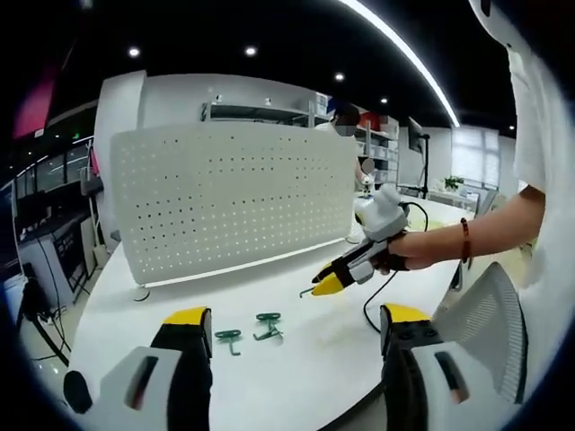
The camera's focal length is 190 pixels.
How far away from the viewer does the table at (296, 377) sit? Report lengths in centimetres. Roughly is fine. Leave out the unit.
20

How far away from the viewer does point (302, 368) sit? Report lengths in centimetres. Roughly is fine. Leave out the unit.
21

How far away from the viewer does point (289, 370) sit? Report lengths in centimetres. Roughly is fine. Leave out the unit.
21

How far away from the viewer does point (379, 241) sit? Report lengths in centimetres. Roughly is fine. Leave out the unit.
26

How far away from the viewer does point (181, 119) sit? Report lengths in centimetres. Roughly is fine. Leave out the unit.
212

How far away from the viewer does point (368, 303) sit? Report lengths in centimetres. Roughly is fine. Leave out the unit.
35

